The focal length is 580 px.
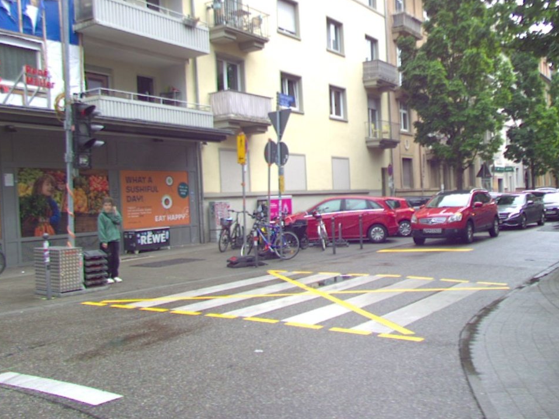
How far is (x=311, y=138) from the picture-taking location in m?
26.5

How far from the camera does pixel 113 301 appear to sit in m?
9.73

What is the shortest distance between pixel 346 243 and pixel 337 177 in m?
11.0

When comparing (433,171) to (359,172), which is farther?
(433,171)

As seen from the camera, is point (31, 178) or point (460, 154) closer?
point (31, 178)

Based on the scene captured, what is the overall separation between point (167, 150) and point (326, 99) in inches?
418

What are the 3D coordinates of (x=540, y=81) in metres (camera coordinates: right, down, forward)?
(19.27, -9.18, 41.13)

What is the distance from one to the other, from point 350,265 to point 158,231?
707cm

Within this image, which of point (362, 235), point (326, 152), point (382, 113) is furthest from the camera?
point (382, 113)

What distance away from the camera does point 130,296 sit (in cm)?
1018

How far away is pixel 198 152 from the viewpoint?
68.1 ft

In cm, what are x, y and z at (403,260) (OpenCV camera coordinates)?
(291, 116, 1341)

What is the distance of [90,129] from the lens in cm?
1073

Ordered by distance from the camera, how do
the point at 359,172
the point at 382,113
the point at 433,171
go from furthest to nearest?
the point at 433,171 → the point at 382,113 → the point at 359,172

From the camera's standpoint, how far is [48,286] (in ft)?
32.4

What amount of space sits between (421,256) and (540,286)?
17.2ft

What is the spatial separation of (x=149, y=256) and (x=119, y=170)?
2.66m

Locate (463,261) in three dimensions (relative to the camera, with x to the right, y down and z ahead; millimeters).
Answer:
(4118, 1132, 12676)

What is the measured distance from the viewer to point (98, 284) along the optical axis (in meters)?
10.5

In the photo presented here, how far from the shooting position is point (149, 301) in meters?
9.60

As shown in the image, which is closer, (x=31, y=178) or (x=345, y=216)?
(x=31, y=178)

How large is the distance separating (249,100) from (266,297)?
1333cm

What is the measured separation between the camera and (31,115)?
13746 millimetres
